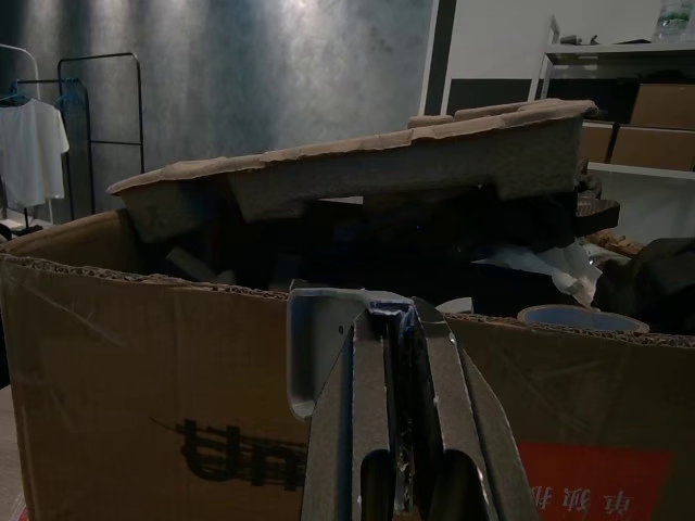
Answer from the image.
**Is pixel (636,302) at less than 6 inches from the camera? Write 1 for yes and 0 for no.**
0

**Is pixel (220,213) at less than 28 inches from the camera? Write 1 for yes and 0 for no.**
1

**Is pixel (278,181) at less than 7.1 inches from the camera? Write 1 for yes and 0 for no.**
0

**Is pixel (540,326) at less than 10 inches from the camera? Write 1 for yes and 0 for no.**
1

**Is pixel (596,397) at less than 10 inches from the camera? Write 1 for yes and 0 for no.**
1

